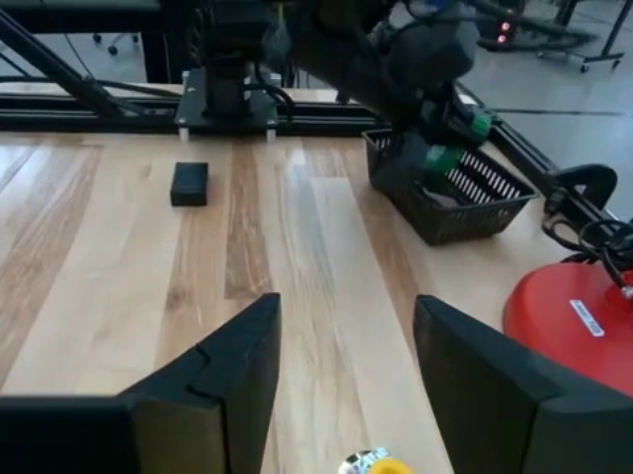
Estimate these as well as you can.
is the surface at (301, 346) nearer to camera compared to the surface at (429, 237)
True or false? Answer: true
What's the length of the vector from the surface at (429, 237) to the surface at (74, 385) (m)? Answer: 0.298 m
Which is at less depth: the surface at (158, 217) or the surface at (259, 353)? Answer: the surface at (259, 353)
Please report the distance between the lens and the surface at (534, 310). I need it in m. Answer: 0.313 m
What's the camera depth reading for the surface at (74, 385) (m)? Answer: 0.260 m
